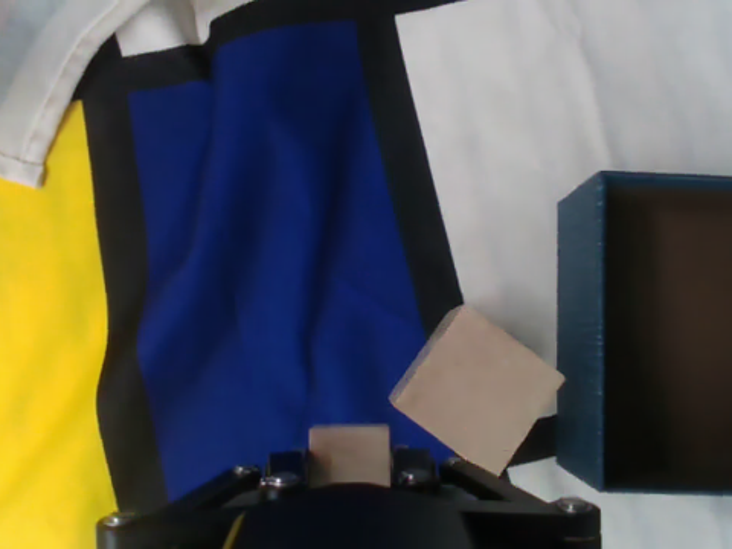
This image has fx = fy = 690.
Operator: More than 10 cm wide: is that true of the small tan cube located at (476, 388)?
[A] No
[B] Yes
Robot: A
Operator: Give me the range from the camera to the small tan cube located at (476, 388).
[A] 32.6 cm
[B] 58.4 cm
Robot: A
